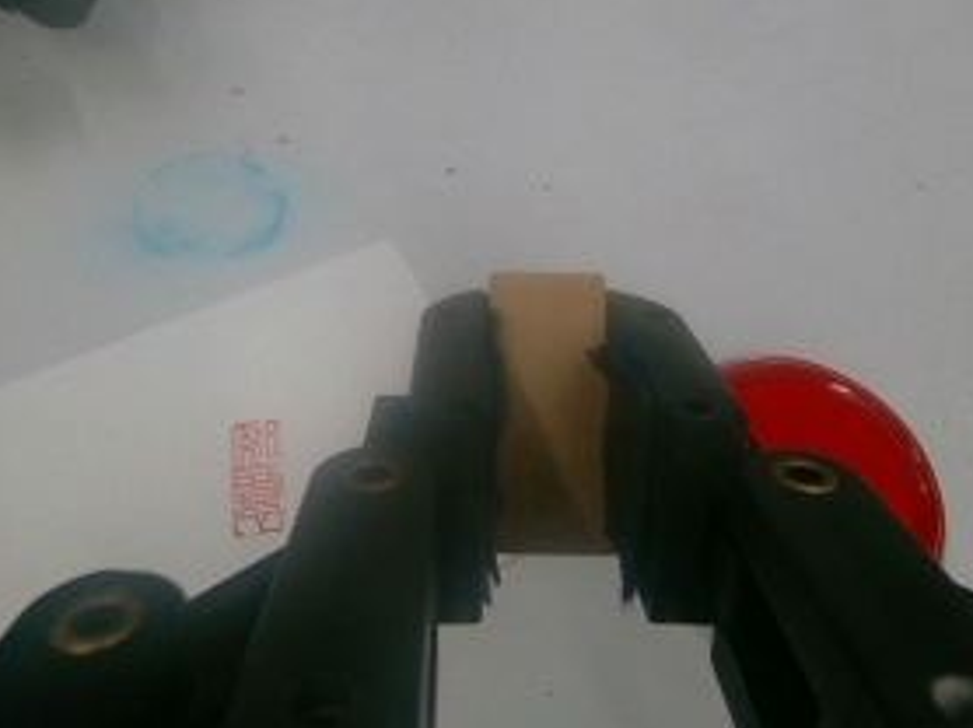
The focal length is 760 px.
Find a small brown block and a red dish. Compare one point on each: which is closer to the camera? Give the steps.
Small brown block: pixel (547, 306), depth: about 10.1 cm
Red dish: pixel (813, 414), depth: about 21.7 cm
Comparison: 10.1 < 21.7
Answer: small brown block
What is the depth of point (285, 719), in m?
0.048
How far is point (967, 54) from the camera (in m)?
0.327
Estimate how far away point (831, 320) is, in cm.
24.9
